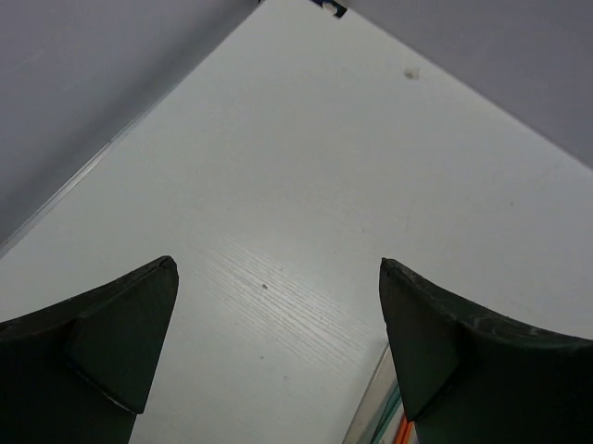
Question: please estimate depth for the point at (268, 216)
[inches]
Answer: roughly 18.2 inches

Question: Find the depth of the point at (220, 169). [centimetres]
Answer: roughly 47.0 centimetres

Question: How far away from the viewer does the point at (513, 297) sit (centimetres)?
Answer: roughly 50.2 centimetres

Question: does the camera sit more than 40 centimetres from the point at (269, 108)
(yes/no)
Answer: yes

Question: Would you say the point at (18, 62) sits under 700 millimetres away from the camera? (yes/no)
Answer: yes

